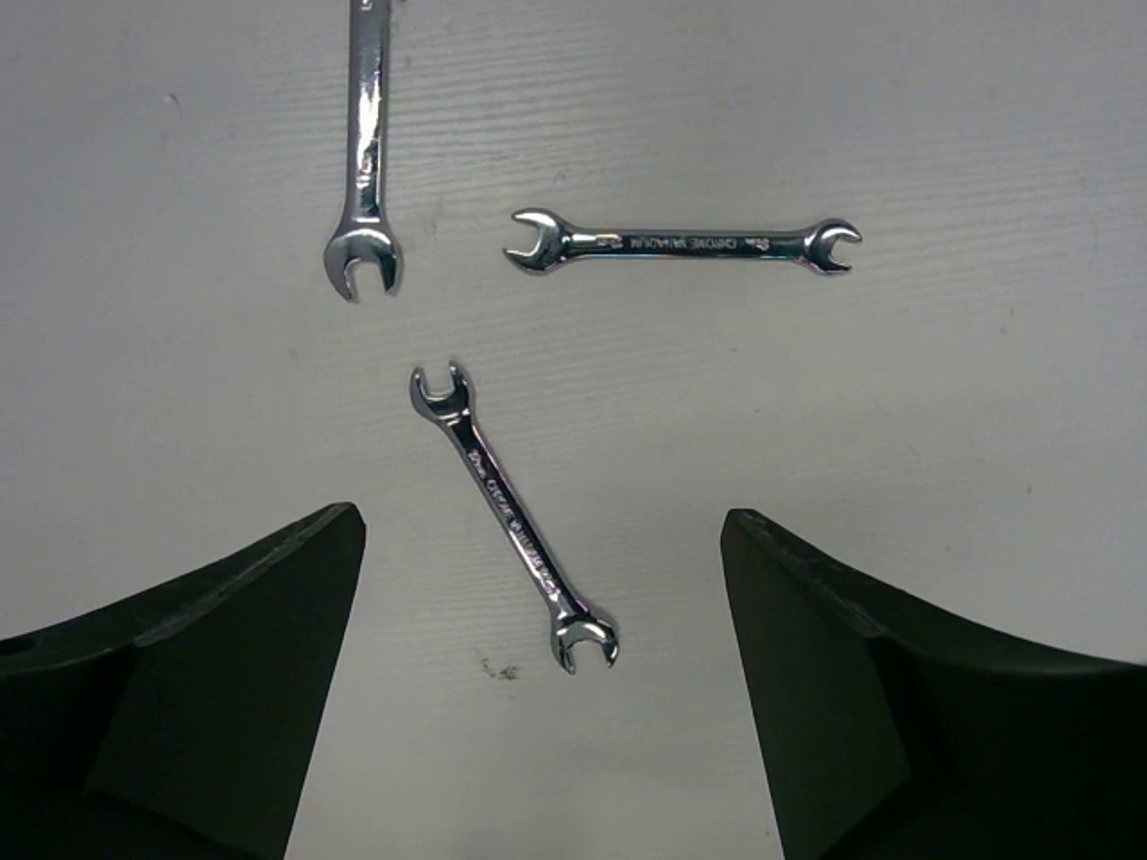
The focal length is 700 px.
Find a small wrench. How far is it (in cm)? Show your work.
Pixel: (563, 242)
Edge pixels: (538, 241), (834, 243)
Size in the image = sqrt((834 - 538)^2 + (243 - 241)^2) = 296 px
Real size: about 11.3 cm
Distance from the camera = focal length * real size / size in the image = 700 * 11.3 / 296 = 26.7 cm
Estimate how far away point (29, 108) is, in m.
0.266
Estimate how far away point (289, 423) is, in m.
0.289
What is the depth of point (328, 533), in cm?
13.0
